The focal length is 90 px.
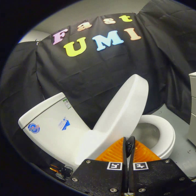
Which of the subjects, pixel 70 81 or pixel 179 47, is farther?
pixel 70 81

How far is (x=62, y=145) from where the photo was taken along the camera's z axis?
279mm

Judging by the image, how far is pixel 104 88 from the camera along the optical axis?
1.01 m

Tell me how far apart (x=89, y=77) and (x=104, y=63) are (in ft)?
0.84

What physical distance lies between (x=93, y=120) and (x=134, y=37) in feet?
4.47

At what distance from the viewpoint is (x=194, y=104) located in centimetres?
23.0

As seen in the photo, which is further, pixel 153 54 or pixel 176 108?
pixel 153 54

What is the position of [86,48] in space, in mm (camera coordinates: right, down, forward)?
(-205, -711, 988)

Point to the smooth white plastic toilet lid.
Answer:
(124,105)

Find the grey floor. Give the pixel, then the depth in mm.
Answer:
(184, 155), 226 mm

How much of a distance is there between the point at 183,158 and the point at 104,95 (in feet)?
3.29

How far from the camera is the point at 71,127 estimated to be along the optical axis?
37.7 centimetres

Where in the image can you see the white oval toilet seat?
(168, 134)

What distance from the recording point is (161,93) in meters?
0.95

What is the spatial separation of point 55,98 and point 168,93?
3.803ft

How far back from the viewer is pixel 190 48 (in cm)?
35.0

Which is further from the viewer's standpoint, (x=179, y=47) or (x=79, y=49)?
(x=79, y=49)

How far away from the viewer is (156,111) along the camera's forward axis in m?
0.89

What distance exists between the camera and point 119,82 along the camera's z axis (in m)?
0.98

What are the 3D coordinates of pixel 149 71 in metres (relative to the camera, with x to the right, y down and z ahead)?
(0.601, -0.390, 0.913)
